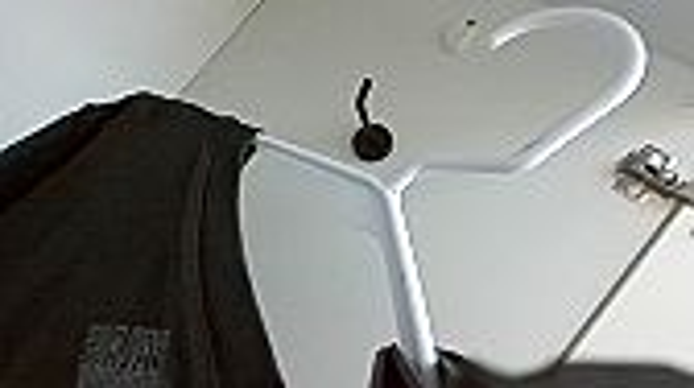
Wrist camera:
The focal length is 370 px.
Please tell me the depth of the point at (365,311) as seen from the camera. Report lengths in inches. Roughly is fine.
14
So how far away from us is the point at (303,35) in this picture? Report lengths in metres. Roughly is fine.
0.42
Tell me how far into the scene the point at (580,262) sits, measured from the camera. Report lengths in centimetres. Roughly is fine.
32
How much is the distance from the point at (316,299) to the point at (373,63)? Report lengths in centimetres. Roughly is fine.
25
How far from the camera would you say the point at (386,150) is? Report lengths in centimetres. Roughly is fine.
37
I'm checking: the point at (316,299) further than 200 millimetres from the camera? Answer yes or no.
Yes.
